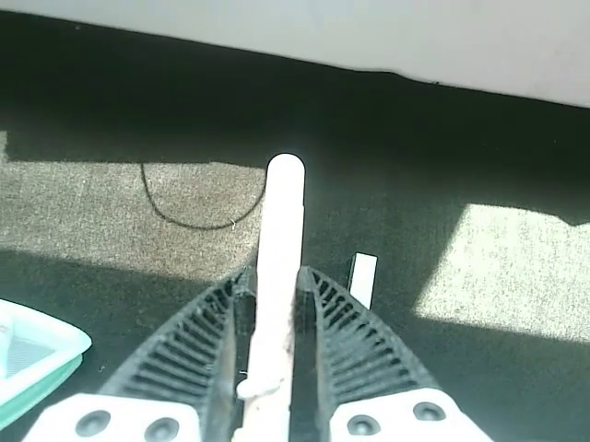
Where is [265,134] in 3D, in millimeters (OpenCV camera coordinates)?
(-37, -76, 365)

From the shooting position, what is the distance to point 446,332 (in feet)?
1.049

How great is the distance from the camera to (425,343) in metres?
0.316

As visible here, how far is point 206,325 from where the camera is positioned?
10.6 cm

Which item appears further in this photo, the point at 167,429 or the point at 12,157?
the point at 12,157

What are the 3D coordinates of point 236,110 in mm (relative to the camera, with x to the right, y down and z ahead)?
(-64, -99, 370)

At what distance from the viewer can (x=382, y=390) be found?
86mm

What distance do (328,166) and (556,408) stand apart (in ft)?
0.836

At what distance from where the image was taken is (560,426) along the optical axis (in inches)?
11.92

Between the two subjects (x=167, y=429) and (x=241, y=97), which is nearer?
(x=167, y=429)

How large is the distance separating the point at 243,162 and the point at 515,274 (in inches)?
9.57

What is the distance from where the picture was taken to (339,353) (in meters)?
0.098

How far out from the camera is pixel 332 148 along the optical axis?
366mm

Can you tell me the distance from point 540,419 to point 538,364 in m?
0.039

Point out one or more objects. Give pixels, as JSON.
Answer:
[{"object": "stick", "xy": [278, 239]}]

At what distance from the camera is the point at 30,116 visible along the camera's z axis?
35.2 centimetres

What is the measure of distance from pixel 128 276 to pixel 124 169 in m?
0.090
